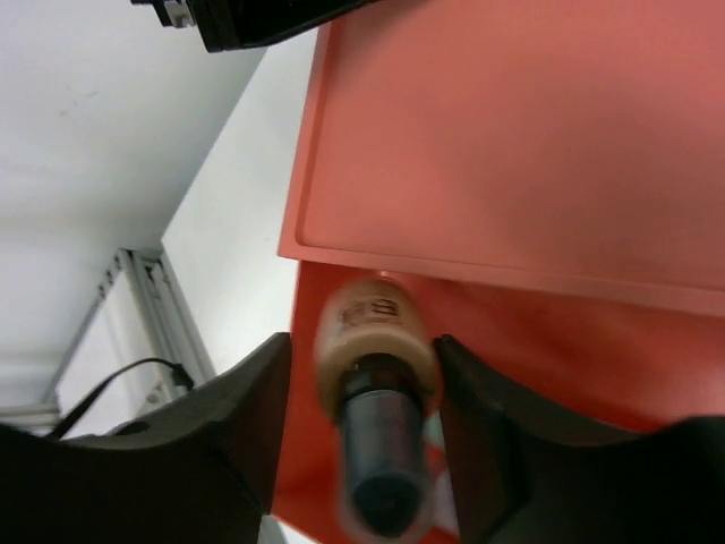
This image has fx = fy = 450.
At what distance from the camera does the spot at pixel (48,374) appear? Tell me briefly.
The depth of the spot at pixel (48,374) is 754 mm.
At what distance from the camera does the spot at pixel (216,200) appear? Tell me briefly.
The depth of the spot at pixel (216,200) is 505 mm.
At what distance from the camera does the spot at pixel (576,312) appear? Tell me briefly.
The depth of the spot at pixel (576,312) is 180 mm.
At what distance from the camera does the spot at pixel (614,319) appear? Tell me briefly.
The depth of the spot at pixel (614,319) is 171 mm.
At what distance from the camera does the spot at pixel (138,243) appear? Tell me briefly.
The depth of the spot at pixel (138,243) is 669 mm.
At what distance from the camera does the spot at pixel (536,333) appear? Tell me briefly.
The depth of the spot at pixel (536,333) is 189 mm.
